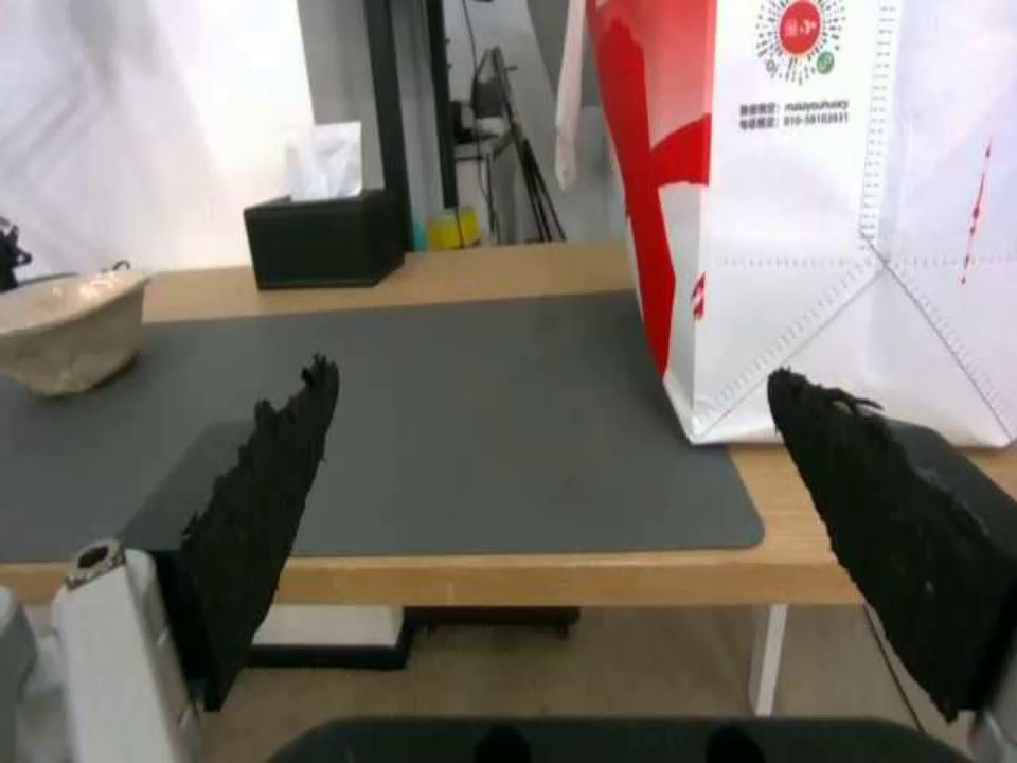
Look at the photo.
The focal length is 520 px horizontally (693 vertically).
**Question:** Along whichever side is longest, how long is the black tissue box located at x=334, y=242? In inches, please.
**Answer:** Looks like 9.3 in.

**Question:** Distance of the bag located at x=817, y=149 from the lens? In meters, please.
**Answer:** Roughly 0.302 m.

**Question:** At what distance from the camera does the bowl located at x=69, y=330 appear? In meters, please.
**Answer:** Roughly 0.484 m.

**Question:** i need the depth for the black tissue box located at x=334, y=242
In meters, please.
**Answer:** Its depth is about 0.757 m.

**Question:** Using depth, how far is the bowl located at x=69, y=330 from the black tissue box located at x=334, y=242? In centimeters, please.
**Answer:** roughly 33.6 cm

